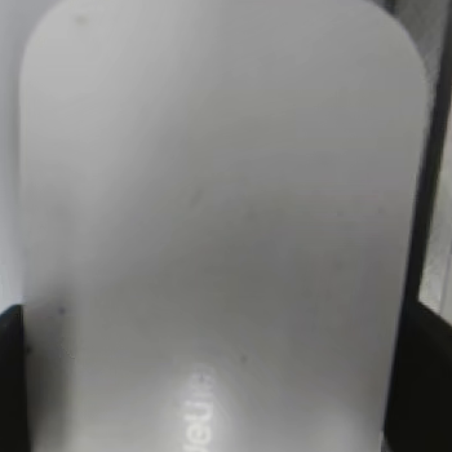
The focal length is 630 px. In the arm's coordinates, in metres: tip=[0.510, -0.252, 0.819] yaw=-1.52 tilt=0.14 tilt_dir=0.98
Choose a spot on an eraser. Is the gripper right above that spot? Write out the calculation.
Eraser: at (213, 260)
Going straight down, the gripper lands at: (209, 343)
Gap right in the image ≈ 0.001 m
Gap up in the image ≈ 0.024 m
Image right, in the arm's axes = (cos(yaw), sin(yaw)) = (cos(-1.52), sin(-1.52)) = (0.051, -0.999)
Image up, in the arm's axes = (-sin(yaw), cos(yaw)) = (0.999, 0.051)
Move = gap right * image right + gap up * image up = 0.001 * (0.051, -0.999) + 0.024 * (0.999, 0.051) = (0.024, 0.000) m
Target = tip + move = (0.510, -0.252) + (0.024, 0.000) = (0.534, -0.252) m
Length of the move = sqrt(0.024^2 + 0.000^2) = 0.024 m
Lined up (within 0.02 m)? 0.024 >= 0.02, so no
